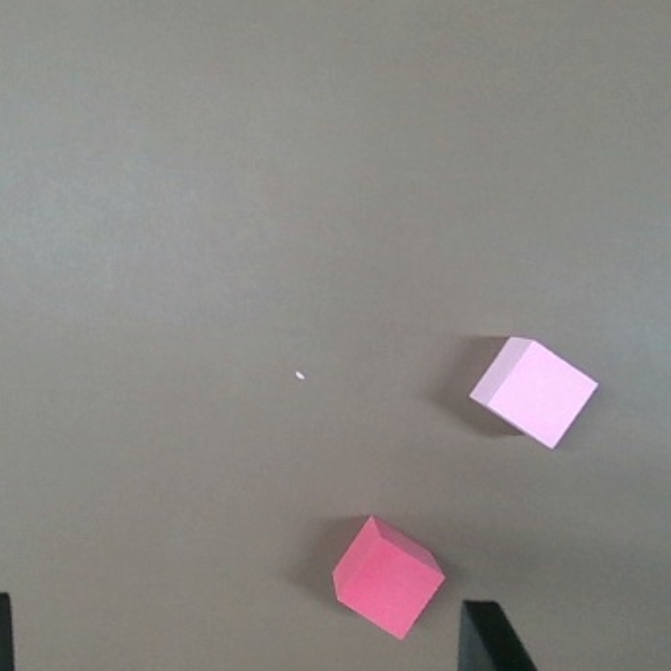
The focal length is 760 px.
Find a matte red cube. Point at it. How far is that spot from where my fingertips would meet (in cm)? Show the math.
Where the fingertips would meet: pixel (237, 639), depth: about 16.4 cm
Matte red cube: pixel (387, 577), depth: about 57.9 cm
Ahead = object depth - fingertip depth = 57.9 - 16.4 = 41.5 cm
Right of the fingertips: about 8.9 cm
Down from the fingertips: about 11.0 cm
Distance = sqrt(ahead^2 + right^2 + down^2) = sqrt(41.5^2 + 8.9^2 + 11.0^2) = 43.8 cm
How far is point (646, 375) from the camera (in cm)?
62.9
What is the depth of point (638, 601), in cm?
63.7
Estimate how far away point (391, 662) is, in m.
0.64
